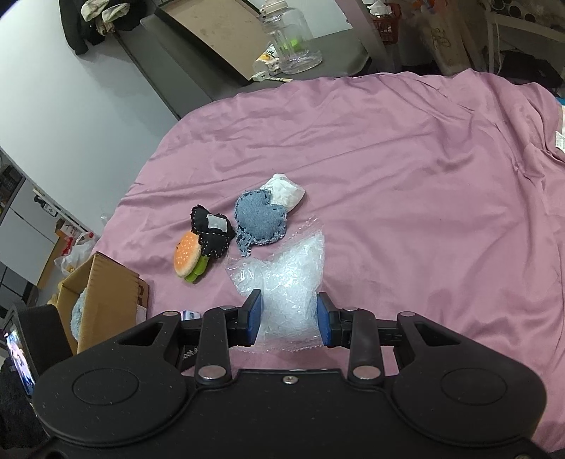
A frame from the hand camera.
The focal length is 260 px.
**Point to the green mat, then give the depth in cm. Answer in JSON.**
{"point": null, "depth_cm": null}

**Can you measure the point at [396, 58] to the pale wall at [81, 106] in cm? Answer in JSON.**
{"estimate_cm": 145.0}

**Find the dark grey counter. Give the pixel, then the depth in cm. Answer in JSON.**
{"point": [332, 49], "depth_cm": 58.6}

